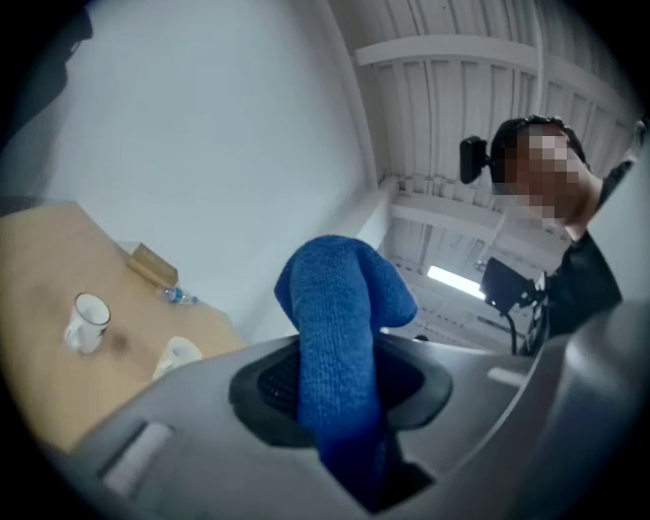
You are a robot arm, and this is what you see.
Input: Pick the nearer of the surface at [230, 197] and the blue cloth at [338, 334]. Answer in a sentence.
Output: For the surface at [230, 197] versus the blue cloth at [338, 334], closer to the camera is the blue cloth at [338, 334].
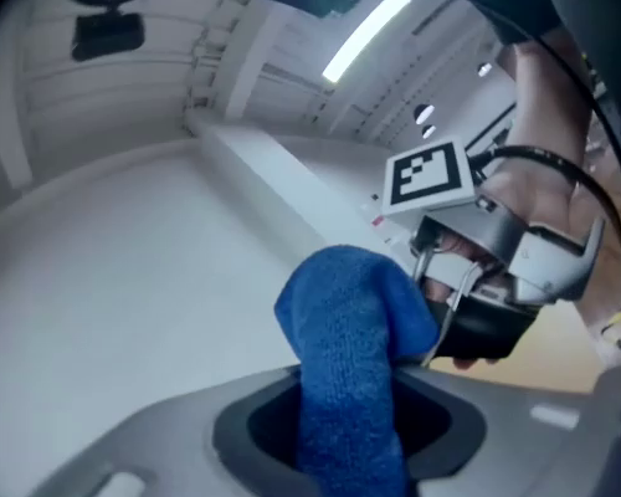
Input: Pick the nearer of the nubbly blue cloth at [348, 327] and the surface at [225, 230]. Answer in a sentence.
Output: For the nubbly blue cloth at [348, 327] versus the surface at [225, 230], closer to the camera is the nubbly blue cloth at [348, 327].
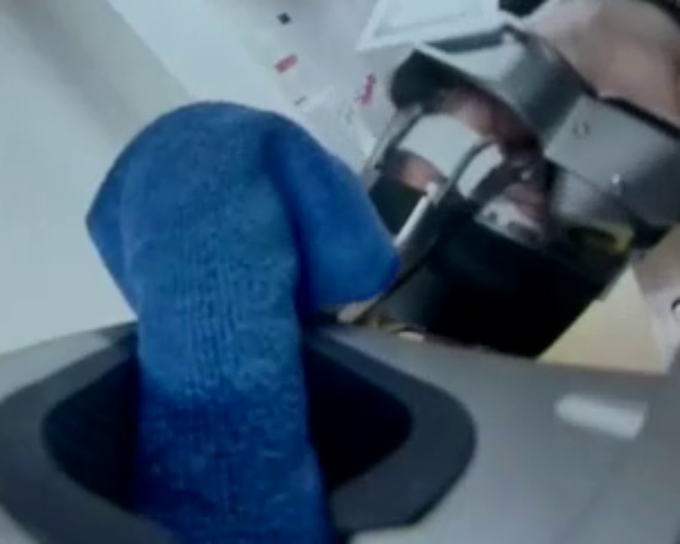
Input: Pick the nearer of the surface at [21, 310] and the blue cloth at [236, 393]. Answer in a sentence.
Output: For the surface at [21, 310] versus the blue cloth at [236, 393], closer to the camera is the blue cloth at [236, 393].
